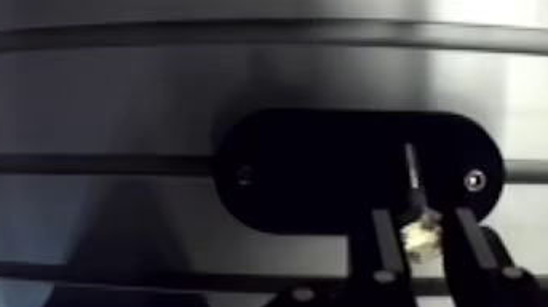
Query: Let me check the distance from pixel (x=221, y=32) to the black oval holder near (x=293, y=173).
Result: around 0.056 m
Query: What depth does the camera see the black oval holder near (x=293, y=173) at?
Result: around 0.216 m
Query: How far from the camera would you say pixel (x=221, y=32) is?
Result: around 0.216 m
